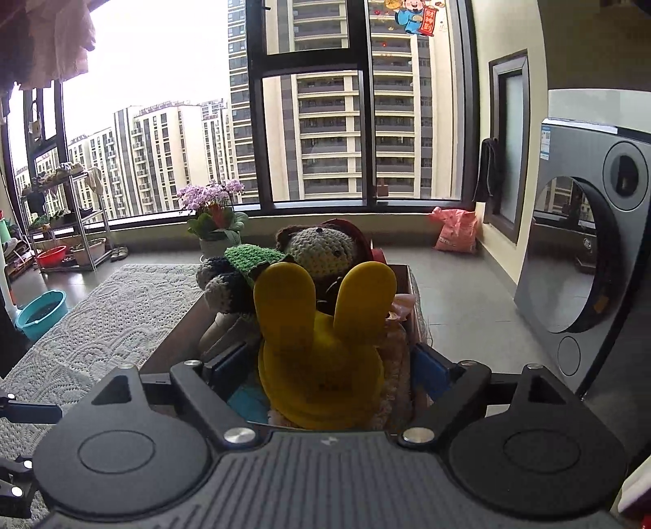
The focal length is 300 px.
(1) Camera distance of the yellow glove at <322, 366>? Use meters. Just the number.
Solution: 0.165
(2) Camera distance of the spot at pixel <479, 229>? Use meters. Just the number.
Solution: 1.693
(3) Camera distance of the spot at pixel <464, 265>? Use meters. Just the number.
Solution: 1.589
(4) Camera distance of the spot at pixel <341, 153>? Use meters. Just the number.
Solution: 1.800
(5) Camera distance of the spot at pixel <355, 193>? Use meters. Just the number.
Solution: 1.921
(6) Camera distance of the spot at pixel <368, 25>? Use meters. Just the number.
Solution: 1.362
